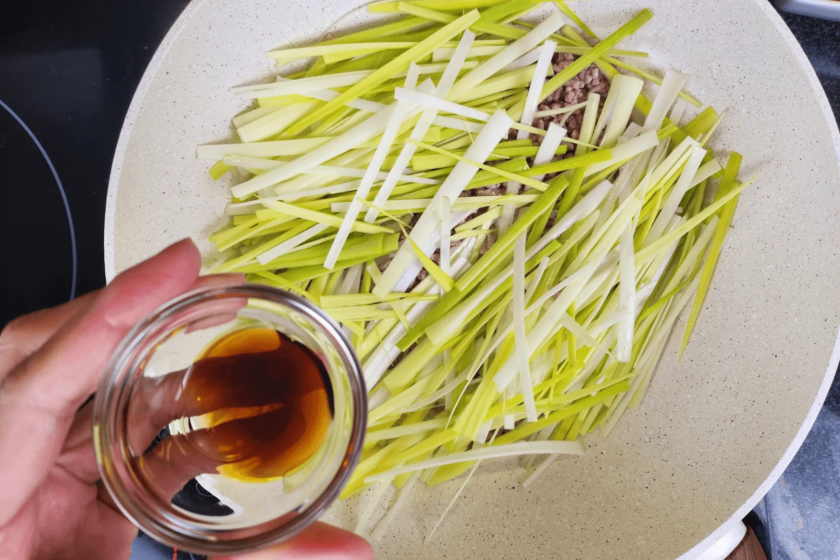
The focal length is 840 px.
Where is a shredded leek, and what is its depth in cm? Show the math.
Pixel: (465, 256)
Opposite edges: (268, 55), (655, 366)
Size in pixels = √((655 − 268)² + (366 − 55)²) = 496 px
Actual size ≈ 18.3 cm
Distance from the camera = focal length × actual size ÷ size in pixels = 840 × 18.3 ÷ 496 = 31.0 cm
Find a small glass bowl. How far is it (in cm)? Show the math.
Pixel: (214, 492)
Opposite edges: (148, 532), (303, 299)
Size in pixels = √((303 − 148)² + (532 − 299)²) = 280 px
Actual size ≈ 8.1 cm
Distance from the camera = focal length × actual size ÷ size in pixels = 840 × 8.1 ÷ 280 = 24.3 cm
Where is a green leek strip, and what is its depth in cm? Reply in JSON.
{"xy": [477, 1], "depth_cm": 30.4}
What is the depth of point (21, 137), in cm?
34.1
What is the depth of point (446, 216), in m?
0.299
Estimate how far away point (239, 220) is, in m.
0.312
